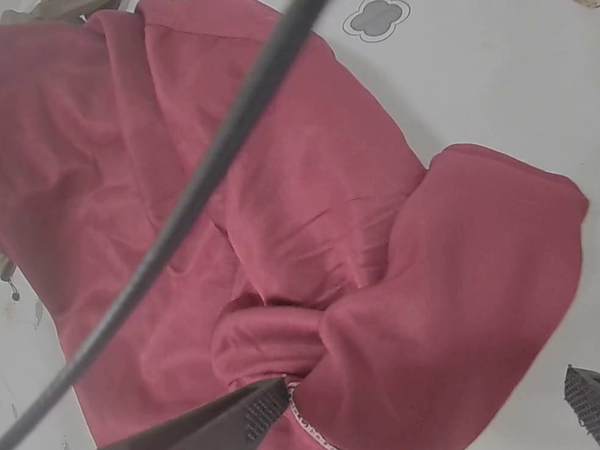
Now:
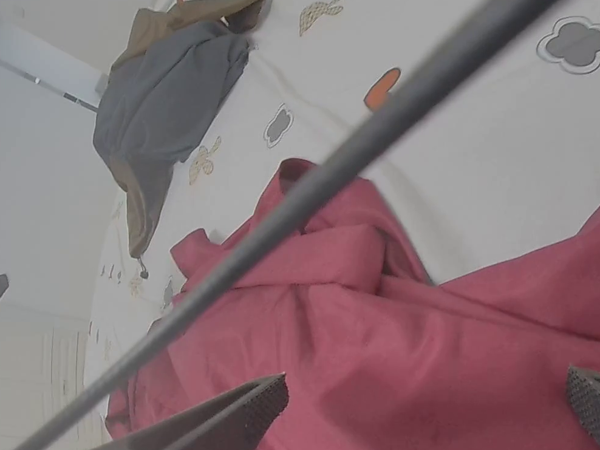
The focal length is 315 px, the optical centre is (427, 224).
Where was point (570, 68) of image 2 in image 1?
[367, 38]
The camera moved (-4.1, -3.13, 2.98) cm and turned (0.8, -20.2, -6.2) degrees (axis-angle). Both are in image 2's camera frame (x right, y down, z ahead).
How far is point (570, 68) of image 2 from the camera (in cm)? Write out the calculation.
Same point in image 1: (367, 38)
Lens distortion: too large to triangulate
Depth ≈ 16.1 cm
